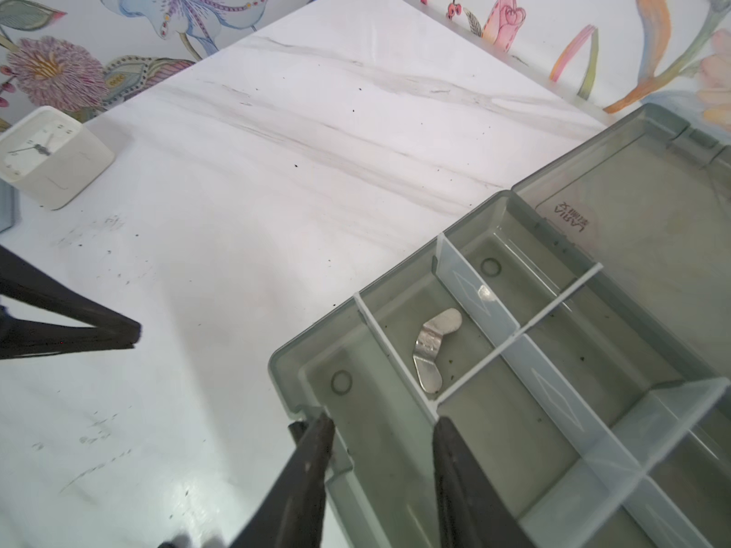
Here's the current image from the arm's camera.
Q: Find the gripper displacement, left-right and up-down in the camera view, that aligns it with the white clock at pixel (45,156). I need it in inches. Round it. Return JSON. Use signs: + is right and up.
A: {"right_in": -13, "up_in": 1}
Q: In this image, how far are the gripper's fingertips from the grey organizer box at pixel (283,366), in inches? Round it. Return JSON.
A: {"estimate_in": 4}
